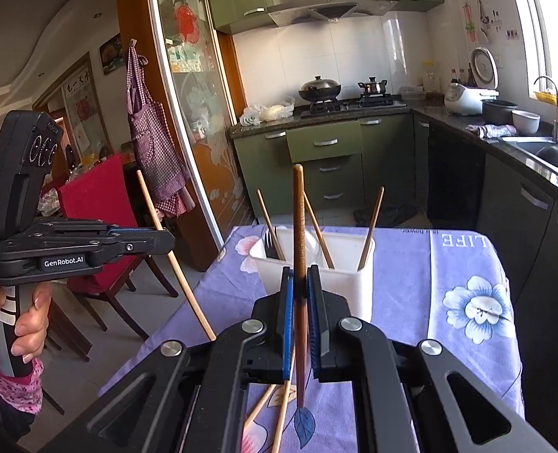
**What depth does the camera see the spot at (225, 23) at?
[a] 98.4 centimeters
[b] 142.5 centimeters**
[b]

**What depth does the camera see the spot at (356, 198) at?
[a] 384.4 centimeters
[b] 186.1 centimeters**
[b]

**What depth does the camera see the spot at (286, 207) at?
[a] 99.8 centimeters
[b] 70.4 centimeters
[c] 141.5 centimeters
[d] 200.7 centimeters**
[d]

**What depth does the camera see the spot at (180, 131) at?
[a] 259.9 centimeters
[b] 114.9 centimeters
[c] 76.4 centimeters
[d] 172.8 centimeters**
[b]

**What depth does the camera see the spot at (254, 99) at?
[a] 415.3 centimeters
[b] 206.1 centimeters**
[b]

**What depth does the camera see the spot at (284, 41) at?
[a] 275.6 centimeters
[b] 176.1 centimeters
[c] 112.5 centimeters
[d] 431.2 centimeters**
[b]

